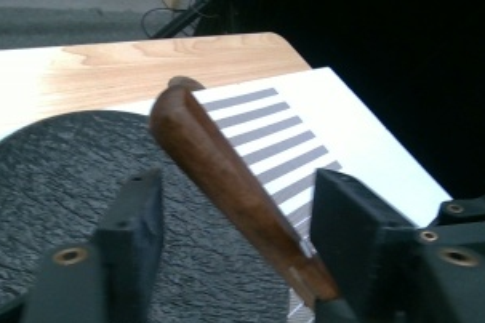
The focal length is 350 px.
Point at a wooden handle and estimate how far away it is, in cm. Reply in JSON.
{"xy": [188, 135], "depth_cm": 8.5}
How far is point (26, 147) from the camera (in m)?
0.216
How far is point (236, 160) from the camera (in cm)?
9.0
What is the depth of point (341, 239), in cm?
9.0
